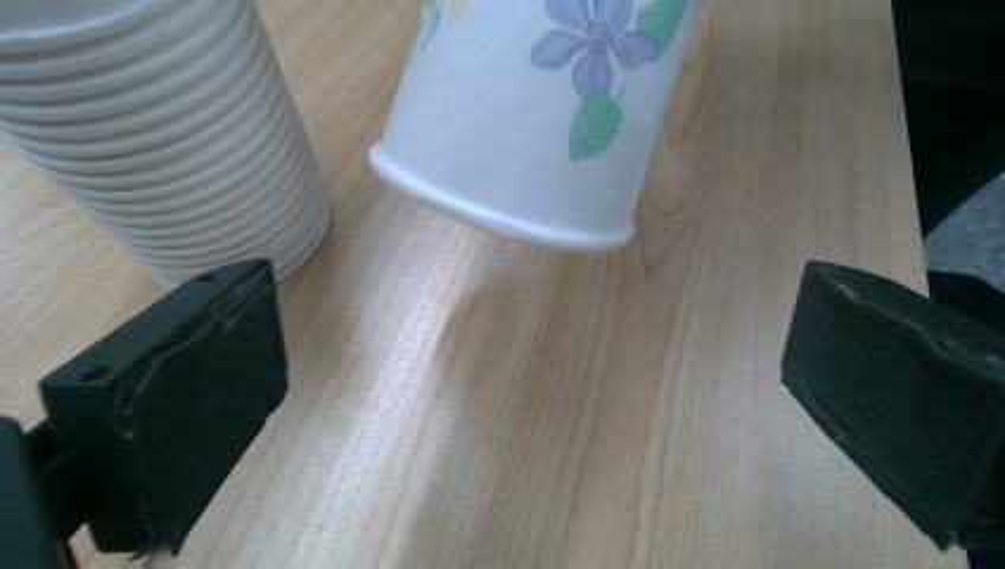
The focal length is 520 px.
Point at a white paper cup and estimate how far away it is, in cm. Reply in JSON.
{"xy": [525, 124], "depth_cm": 10.1}
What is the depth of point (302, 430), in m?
0.158
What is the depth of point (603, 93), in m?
0.100
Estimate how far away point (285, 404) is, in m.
0.163
